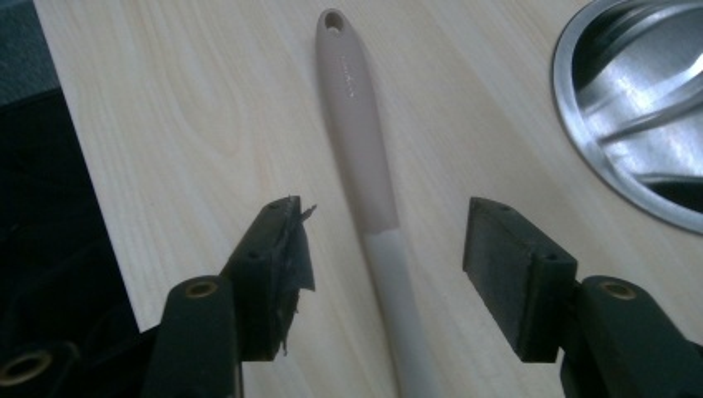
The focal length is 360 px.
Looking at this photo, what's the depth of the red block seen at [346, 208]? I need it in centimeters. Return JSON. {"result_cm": null}
What depth would a depth sensor at the camera report for point [239, 105]? I need it in centimeters. Return JSON. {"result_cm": 17.7}
